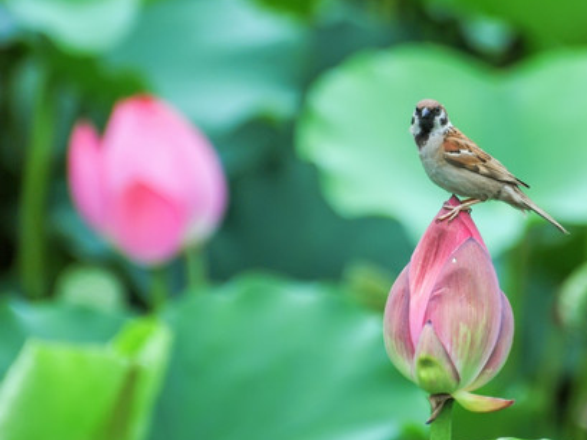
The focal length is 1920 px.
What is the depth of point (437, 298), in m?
1.206
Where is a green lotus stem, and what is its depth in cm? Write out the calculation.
Position in the image: (36, 196)
Endpoints: (30, 296), (45, 78)
Size in the image = √((45 − 30)² + (296 − 78)²) = 219 px
True size ≈ 28.6 cm
Distance from the camera = focal length × true size ÷ size in the image = 1920 × 28.6 ÷ 219 = 250.7 cm
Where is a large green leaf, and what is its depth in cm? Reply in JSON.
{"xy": [491, 115], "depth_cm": 264.6}
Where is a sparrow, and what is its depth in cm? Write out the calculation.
Position in the image: (465, 164)
Endpoints: (412, 120), (567, 232)
Size in the image = √((567 − 412)² + (232 − 120)²) = 191 px
True size ≈ 12.9 cm
Distance from the camera = focal length × true size ÷ size in the image = 1920 × 12.9 ÷ 191 = 129.7 cm
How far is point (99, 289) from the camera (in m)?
2.359
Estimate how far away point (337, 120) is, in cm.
249.8
